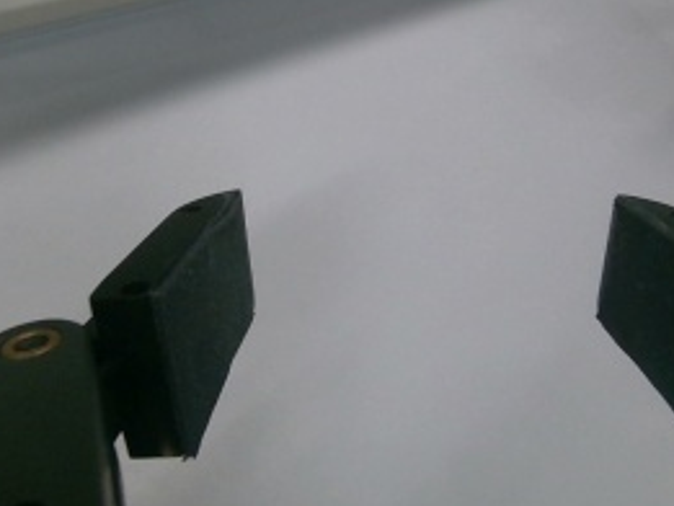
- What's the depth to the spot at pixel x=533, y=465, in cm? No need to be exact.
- Judging by eye, the spot at pixel x=533, y=465 is 19 cm from the camera.
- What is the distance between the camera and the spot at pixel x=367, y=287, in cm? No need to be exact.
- The distance between the lens and the spot at pixel x=367, y=287 is 20 cm.
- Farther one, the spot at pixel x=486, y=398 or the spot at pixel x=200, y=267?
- Of the spot at pixel x=486, y=398 and the spot at pixel x=200, y=267, the one with the larger depth is the spot at pixel x=486, y=398.
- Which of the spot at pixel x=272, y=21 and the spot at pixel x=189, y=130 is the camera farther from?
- Between the spot at pixel x=272, y=21 and the spot at pixel x=189, y=130, the object deeper in the scene is the spot at pixel x=272, y=21.
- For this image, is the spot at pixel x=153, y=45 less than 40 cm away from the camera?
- yes
